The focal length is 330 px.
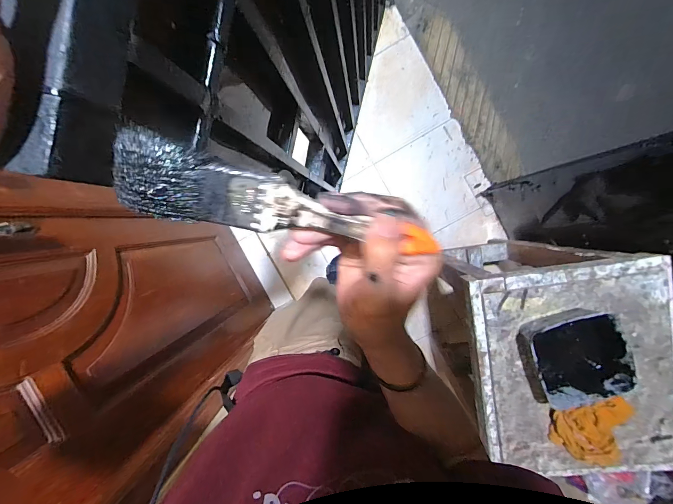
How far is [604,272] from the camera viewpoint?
2.109 feet

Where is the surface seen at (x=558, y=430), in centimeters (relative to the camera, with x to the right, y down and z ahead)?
(43.6, 35.1, 64.3)

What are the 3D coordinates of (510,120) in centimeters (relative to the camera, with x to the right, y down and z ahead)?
(89.5, -67.3, 167.9)

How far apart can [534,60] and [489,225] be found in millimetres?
767

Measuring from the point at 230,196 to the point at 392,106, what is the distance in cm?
145.4

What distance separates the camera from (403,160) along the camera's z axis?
148.1 centimetres

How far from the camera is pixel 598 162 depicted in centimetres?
82.4

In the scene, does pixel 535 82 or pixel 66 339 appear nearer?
pixel 66 339

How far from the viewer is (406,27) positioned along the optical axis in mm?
1442

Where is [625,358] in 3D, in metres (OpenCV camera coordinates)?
(0.509, 0.188, 0.576)

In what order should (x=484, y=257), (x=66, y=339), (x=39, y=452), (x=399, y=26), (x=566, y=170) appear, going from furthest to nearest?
(x=399, y=26), (x=484, y=257), (x=566, y=170), (x=66, y=339), (x=39, y=452)

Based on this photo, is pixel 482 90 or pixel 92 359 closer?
pixel 92 359

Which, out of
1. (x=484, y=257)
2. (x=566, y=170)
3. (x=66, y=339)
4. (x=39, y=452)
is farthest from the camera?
(x=484, y=257)

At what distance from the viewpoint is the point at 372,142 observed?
4.856 ft

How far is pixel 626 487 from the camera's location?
106.0 centimetres

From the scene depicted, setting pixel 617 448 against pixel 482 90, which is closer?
pixel 617 448

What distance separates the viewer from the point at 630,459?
2.114 ft

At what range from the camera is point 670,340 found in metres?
0.624

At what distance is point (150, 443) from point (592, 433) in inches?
32.73

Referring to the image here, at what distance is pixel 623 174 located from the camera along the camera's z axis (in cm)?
83.0

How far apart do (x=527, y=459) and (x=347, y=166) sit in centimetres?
123.3

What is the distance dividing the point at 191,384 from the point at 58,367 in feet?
1.017

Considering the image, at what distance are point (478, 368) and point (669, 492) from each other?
924 mm
